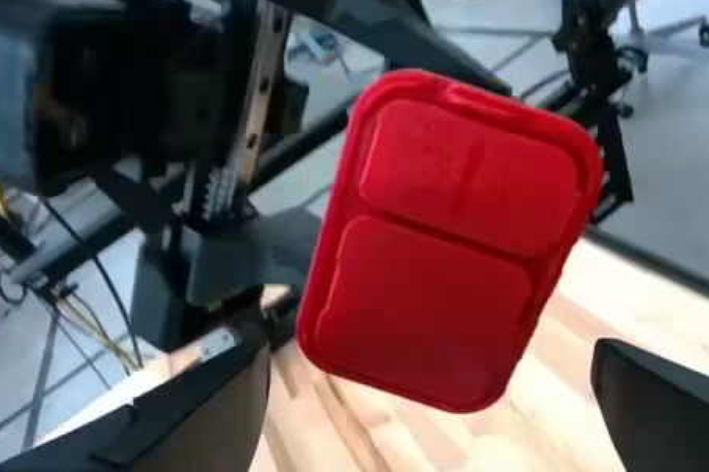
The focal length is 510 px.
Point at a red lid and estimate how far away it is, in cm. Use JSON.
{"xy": [463, 203], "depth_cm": 9.3}
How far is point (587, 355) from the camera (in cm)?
44.9
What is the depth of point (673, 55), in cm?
220.0
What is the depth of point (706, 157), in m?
1.751
